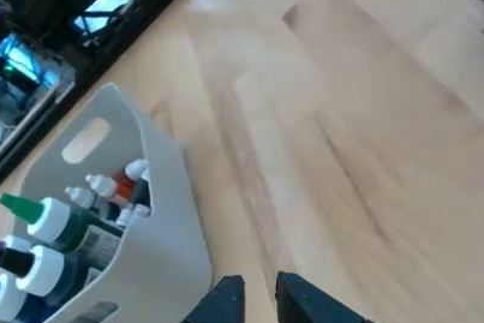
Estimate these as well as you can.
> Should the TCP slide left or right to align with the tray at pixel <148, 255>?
Left!
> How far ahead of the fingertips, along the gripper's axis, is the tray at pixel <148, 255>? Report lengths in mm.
The tray at pixel <148, 255> is 96 millimetres ahead.
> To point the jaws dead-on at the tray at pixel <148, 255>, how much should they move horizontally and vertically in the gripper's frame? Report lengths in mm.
Shift 50 millimetres to the left and 38 millimetres down.
